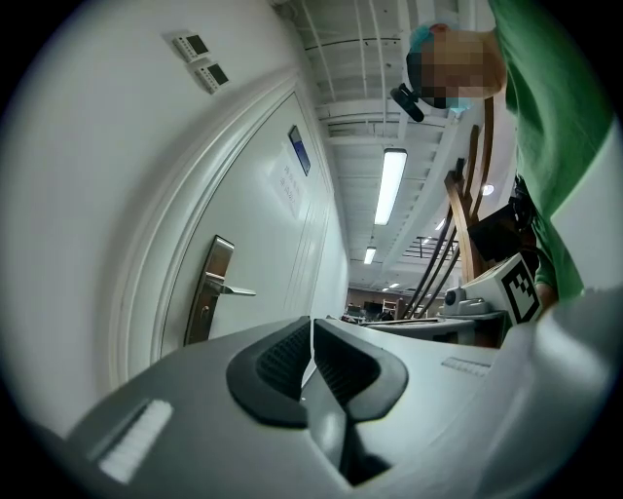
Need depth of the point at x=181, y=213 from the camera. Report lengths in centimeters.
Close to 23.4 centimetres.
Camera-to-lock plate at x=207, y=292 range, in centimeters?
Around 31.0 centimetres.
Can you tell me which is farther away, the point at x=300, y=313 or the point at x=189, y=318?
My answer is the point at x=300, y=313.
